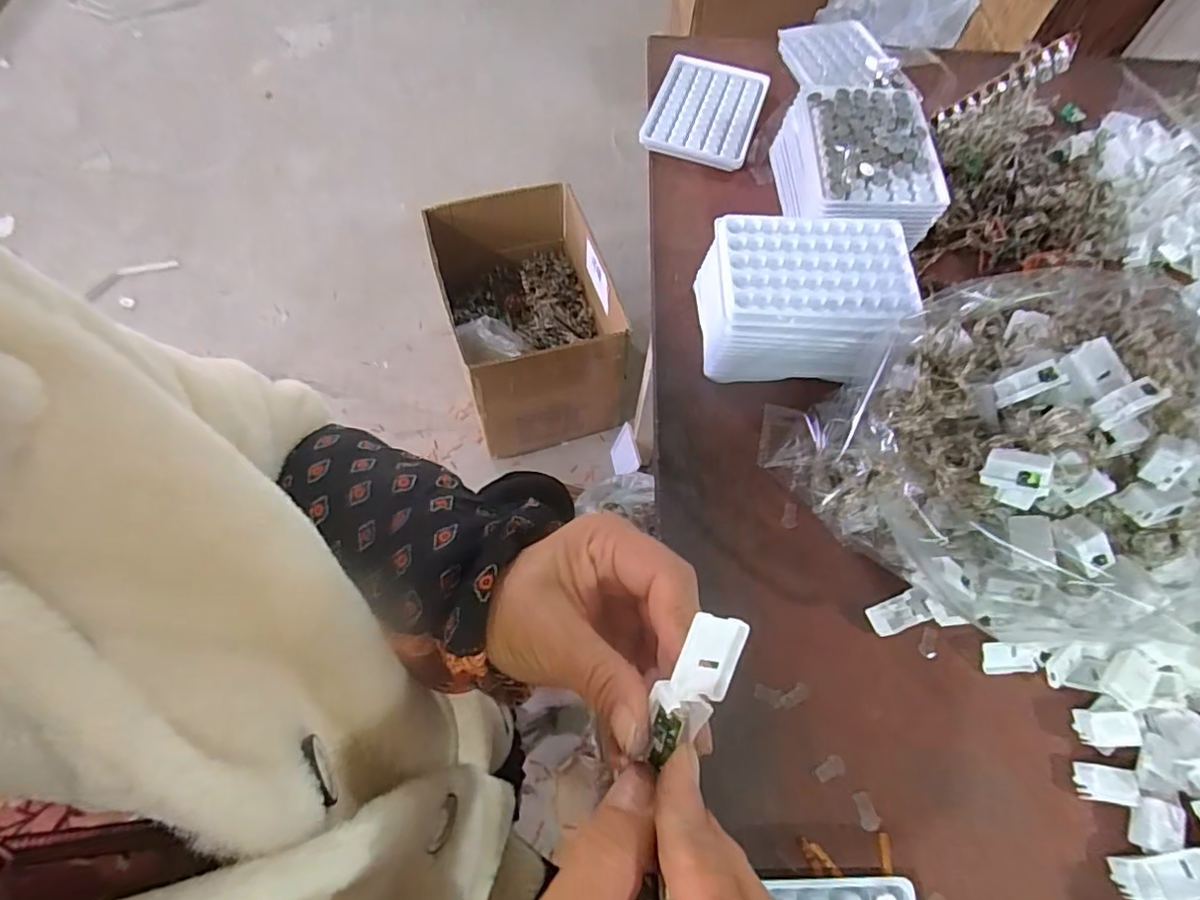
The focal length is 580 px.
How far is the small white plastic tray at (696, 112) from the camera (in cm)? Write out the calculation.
Endpoints: (654, 97), (757, 124)
Physical span ≈ 9.9 cm
Span in pixels = √((757 − 654)² + (124 − 97)²) = 106 px
Distance from the camera = focal length × physical span ÷ span in pixels = 580 × 9.9 ÷ 106 = 54.2 cm
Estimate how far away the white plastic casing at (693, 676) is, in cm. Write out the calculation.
Endpoints: (746, 622), (681, 732)
Physical span ≈ 4.2 cm
Span in pixels = √((746 − 681)² + (732 − 622)²) = 128 px
Distance from the camera = focal length × physical span ÷ span in pixels = 580 × 4.2 ÷ 128 = 19.0 cm
